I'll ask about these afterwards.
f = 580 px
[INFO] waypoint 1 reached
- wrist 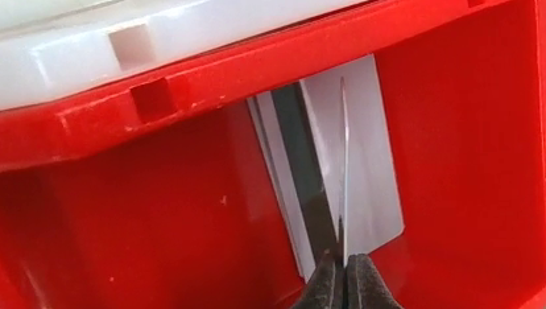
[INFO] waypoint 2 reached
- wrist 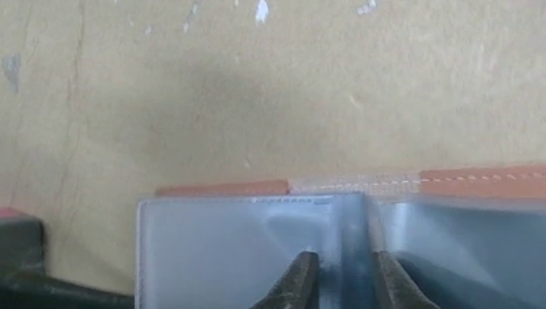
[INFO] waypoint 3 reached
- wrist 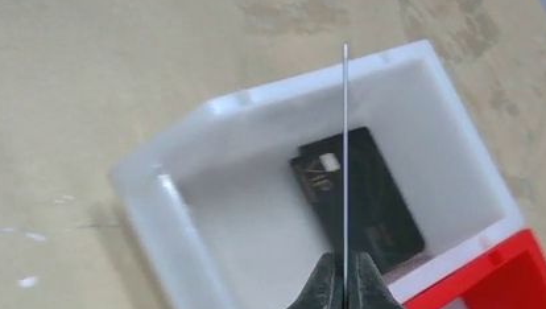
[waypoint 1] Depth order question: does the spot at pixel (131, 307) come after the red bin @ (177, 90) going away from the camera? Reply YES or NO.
YES
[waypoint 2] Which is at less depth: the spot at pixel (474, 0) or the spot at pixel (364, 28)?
the spot at pixel (474, 0)
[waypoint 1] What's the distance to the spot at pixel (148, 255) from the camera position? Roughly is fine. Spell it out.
eight inches
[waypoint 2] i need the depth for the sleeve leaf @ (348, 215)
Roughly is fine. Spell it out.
six inches
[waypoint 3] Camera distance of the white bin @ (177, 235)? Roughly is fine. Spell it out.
eleven inches
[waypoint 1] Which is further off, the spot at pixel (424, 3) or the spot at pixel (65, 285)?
the spot at pixel (65, 285)
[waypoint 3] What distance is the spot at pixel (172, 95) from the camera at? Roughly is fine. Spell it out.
fourteen inches
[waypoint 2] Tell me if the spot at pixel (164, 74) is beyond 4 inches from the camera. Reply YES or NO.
YES
